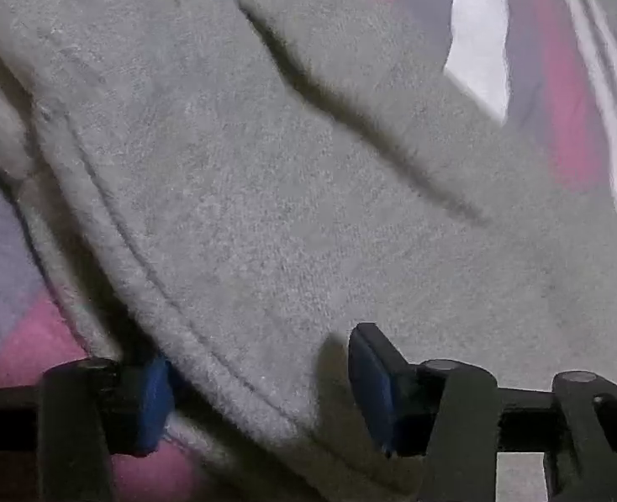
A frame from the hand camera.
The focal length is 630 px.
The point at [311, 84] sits 7 in from the camera.
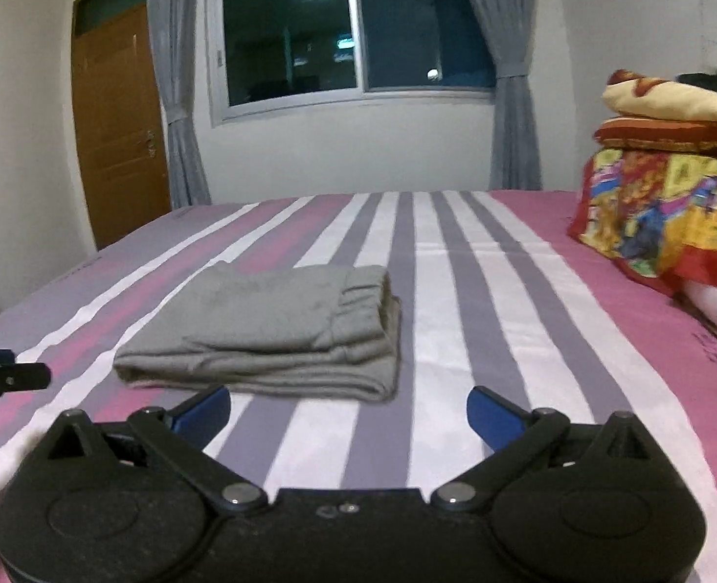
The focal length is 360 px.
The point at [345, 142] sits 73 in from the camera.
